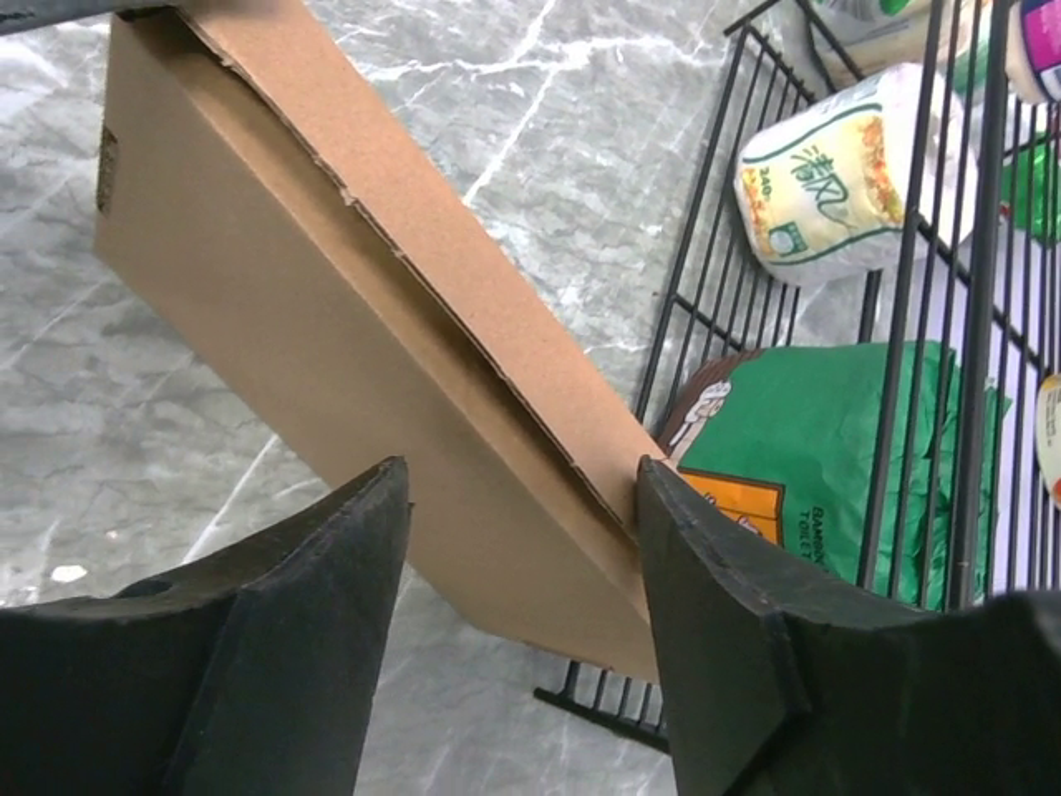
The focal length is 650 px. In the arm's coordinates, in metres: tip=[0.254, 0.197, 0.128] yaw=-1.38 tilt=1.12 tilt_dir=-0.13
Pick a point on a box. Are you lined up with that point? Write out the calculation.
Box: at (282, 223)
Going straight down, the gripper lands at: (519, 475)
Error right in the picture ~ -0.054 m
Error up in the picture ~ 0.048 m
Picture right, in the arm's axes = (cos(yaw), sin(yaw)) = (cos(-1.38), sin(-1.38)) = (0.190, -0.982)
Picture up, in the arm's axes = (-sin(yaw), cos(yaw)) = (0.982, 0.190)
Move = error right * picture right + error up * picture up = -0.054 * (0.190, -0.982) + 0.048 * (0.982, 0.190) = (0.037, 0.062) m
New position = tip + move = (0.254, 0.197) + (0.037, 0.062) = (0.291, 0.259) m
Distance to move = sqrt(0.037**2 + 0.062**2) = 0.072 m
Lined up (within 0.02 m)? 0.072 >= 0.02, so no
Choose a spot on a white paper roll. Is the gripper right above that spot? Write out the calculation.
White paper roll: at (823, 178)
Going straight down, the gripper lands at: (519, 475)
Error right in the picture ~ 0.222 m
Error up in the picture ~ 0.160 m
Picture right, in the arm's axes = (cos(yaw), sin(yaw)) = (cos(-1.38), sin(-1.38)) = (0.190, -0.982)
Picture up, in the arm's axes = (-sin(yaw), cos(yaw)) = (0.982, 0.190)
Move = error right * picture right + error up * picture up = 0.222 * (0.190, -0.982) + 0.160 * (0.982, 0.190) = (0.199, -0.188) m
New position = tip + move = (0.254, 0.197) + (0.199, -0.188) = (0.453, 0.009) m
Distance to move = sqrt(0.199**2 + (-0.188)**2) = 0.274 m
Lined up (within 0.02 m)? 0.274 >= 0.02, so no
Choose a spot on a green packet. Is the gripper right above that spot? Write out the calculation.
Green packet: at (771, 430)
Going straight down, the gripper lands at: (519, 475)
Error right in the picture ~ 0.147 m
Error up in the picture ~ 0.022 m
Picture right, in the arm's axes = (cos(yaw), sin(yaw)) = (cos(-1.38), sin(-1.38)) = (0.190, -0.982)
Picture up, in the arm's axes = (-sin(yaw), cos(yaw)) = (0.982, 0.190)
Move = error right * picture right + error up * picture up = 0.147 * (0.190, -0.982) + 0.022 * (0.982, 0.190) = (0.050, -0.140) m
New position = tip + move = (0.254, 0.197) + (0.050, -0.140) = (0.304, 0.057) m
Distance to move = sqrt(0.050**2 + (-0.140)**2) = 0.149 m
Lined up (within 0.02 m)? 0.149 >= 0.02, so no
